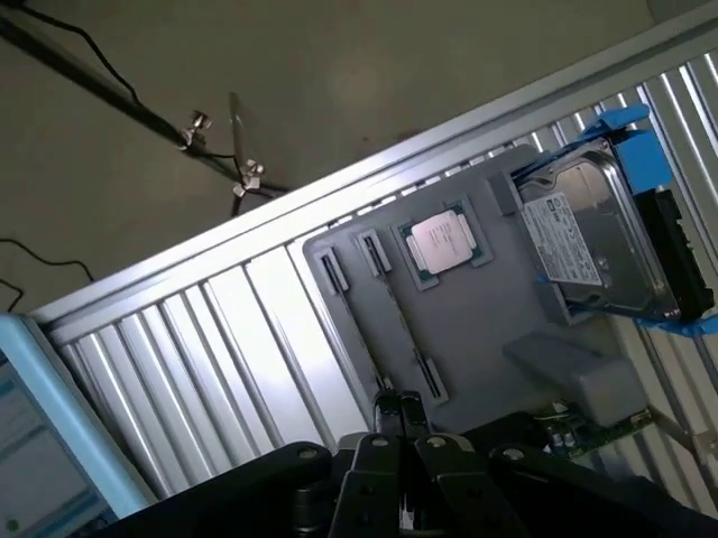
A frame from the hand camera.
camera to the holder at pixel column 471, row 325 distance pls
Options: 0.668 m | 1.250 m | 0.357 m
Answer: 0.357 m
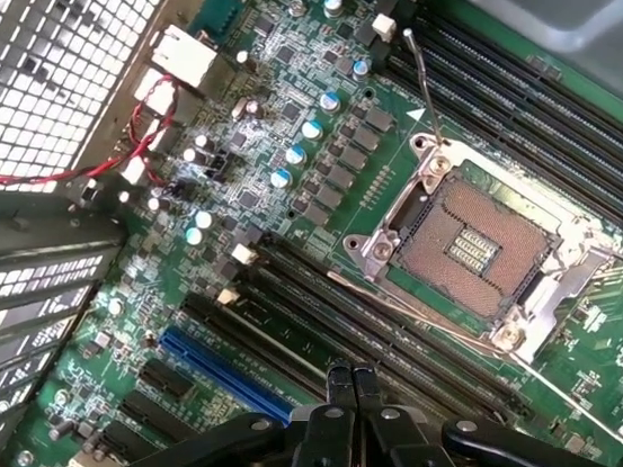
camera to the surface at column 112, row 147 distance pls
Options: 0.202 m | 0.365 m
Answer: 0.202 m
